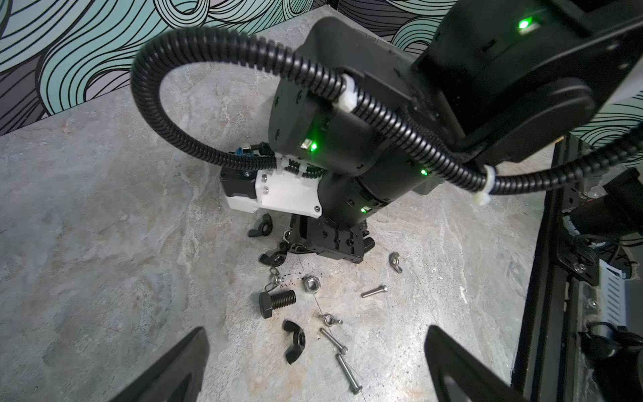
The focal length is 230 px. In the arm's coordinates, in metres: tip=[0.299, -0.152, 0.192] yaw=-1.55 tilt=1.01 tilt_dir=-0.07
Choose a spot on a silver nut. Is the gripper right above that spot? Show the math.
Silver nut: at (311, 281)
Going straight down, the gripper lands at: (293, 341)
Error right in the picture ≈ 0.020 m
Error up in the picture ≈ 0.063 m
Picture right, in the arm's axes = (cos(yaw), sin(yaw)) = (cos(-1.55), sin(-1.55)) = (0.021, -1.000)
Picture up, in the arm's axes = (-sin(yaw), cos(yaw)) = (1.000, 0.021)
Move = error right × picture right + error up × picture up = 0.020 × (0.021, -1.000) + 0.063 × (1.000, 0.021) = (0.063, -0.019) m
Target = tip + move = (0.299, -0.152) + (0.063, -0.019) = (0.362, -0.171) m
Length of the move = √(0.063² + (-0.019)²) = 0.066 m
Lined up (within 0.02 m)? 0.066 ≥ 0.02, so no
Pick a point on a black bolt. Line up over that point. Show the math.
Black bolt: at (273, 302)
Going straight down, the gripper lands at: (293, 341)
Error right in the picture ≈ -0.025 m
Error up in the picture ≈ 0.037 m
Picture right, in the arm's axes = (cos(yaw), sin(yaw)) = (cos(-1.55), sin(-1.55)) = (0.021, -1.000)
Picture up, in the arm's axes = (-sin(yaw), cos(yaw)) = (1.000, 0.021)
Move = error right × picture right + error up × picture up = -0.025 × (0.021, -1.000) + 0.037 × (1.000, 0.021) = (0.036, 0.026) m
Target = tip + move = (0.299, -0.152) + (0.036, 0.026) = (0.335, -0.126) m
Length of the move = √(0.036² + 0.026²) = 0.044 m
Lined up before moving (within 0.02 m)? 0.044 ≥ 0.02, so no
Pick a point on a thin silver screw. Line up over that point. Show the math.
Thin silver screw: at (382, 288)
Going straight down, the gripper lands at: (293, 341)
Error right in the picture ≈ 0.115 m
Error up in the picture ≈ 0.058 m
Picture right, in the arm's axes = (cos(yaw), sin(yaw)) = (cos(-1.55), sin(-1.55)) = (0.021, -1.000)
Picture up, in the arm's axes = (-sin(yaw), cos(yaw)) = (1.000, 0.021)
Move = error right × picture right + error up × picture up = 0.115 × (0.021, -1.000) + 0.058 × (1.000, 0.021) = (0.060, -0.114) m
Target = tip + move = (0.299, -0.152) + (0.060, -0.114) = (0.359, -0.266) m
Length of the move = √(0.060² + (-0.114)²) = 0.129 m
Lined up before moving (within 0.02 m)? 0.129 ≥ 0.02, so no
